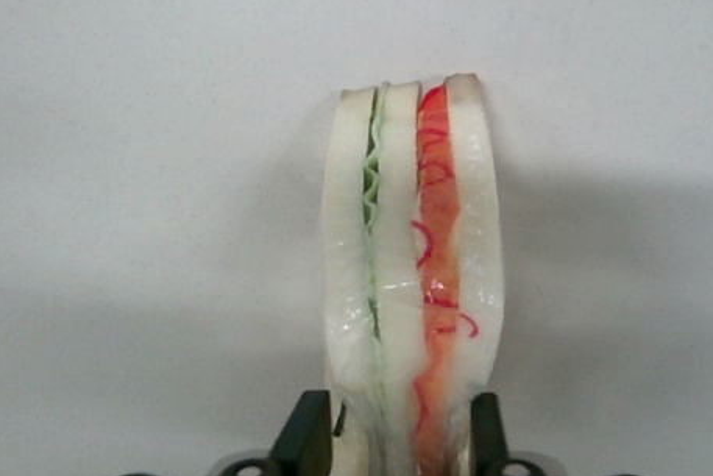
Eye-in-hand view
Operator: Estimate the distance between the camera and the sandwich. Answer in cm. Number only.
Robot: 15.8
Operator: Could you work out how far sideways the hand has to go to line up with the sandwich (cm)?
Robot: right by 0.2
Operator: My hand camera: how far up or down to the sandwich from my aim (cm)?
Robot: up by 3.1
